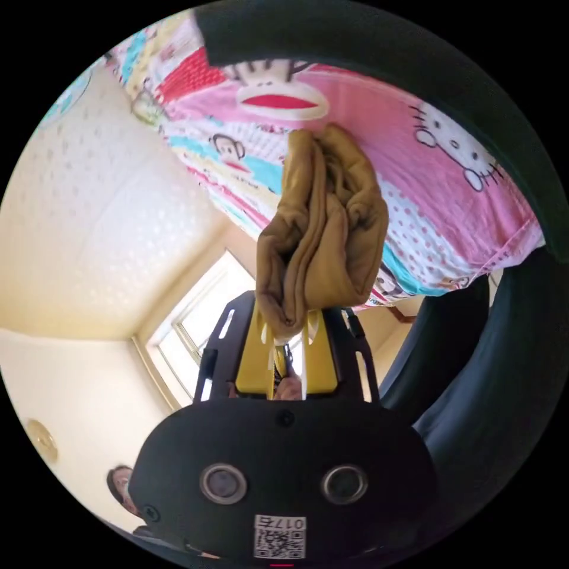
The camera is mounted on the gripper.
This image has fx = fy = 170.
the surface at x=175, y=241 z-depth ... 140 centimetres
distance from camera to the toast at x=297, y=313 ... no toast visible
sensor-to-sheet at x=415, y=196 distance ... 12 centimetres
